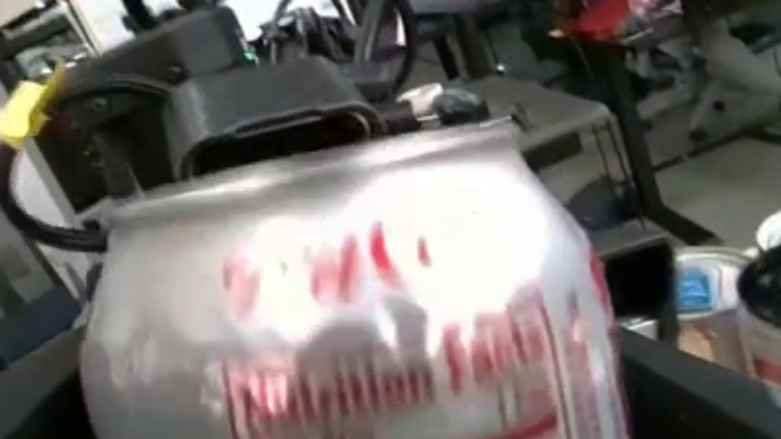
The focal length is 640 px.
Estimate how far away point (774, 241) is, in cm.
20.4
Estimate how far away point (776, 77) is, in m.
2.626
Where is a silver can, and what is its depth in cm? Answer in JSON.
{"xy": [351, 357], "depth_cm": 6.1}
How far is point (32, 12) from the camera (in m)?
3.130
